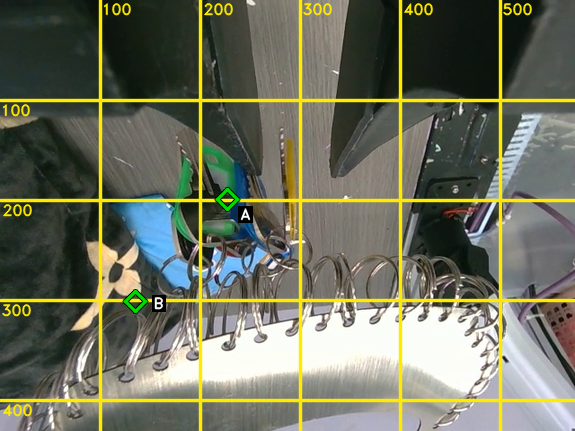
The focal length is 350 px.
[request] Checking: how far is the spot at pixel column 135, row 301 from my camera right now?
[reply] 20.3 in
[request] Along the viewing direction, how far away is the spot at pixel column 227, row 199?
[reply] 5.2 in
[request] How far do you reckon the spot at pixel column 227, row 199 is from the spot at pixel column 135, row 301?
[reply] 18.0 in
